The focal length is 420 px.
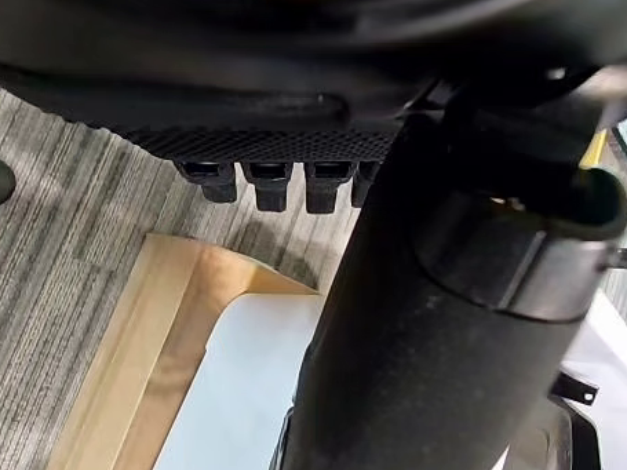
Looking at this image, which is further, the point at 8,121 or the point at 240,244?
the point at 240,244

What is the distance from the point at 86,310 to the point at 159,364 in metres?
0.159

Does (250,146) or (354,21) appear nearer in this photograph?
(354,21)

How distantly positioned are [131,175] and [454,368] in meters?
0.506

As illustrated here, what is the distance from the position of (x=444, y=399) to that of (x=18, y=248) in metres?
0.506

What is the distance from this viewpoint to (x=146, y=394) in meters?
0.388

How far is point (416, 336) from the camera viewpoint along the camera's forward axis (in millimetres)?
64

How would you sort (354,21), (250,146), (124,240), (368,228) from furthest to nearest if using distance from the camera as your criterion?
(124,240) > (250,146) > (368,228) > (354,21)

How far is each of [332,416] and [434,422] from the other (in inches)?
0.70

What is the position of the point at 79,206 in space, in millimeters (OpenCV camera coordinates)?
(-268, -32, 471)

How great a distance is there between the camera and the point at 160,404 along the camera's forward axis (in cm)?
37.8

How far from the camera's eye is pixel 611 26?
0.047 meters

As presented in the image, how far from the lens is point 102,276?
0.492m

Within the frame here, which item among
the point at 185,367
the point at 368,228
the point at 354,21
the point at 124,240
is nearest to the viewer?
the point at 354,21

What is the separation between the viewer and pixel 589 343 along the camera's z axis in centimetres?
24.4

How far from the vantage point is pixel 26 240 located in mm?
446

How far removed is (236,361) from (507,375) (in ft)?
1.048

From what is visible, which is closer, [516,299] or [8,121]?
[516,299]

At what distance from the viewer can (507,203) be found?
2.26 inches

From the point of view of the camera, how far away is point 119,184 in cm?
49.2

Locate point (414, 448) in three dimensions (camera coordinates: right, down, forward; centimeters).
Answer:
(1.7, 3.7, 7.2)

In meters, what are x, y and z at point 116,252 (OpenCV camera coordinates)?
(-0.238, 0.023, 0.498)

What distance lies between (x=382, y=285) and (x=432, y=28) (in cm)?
3.6
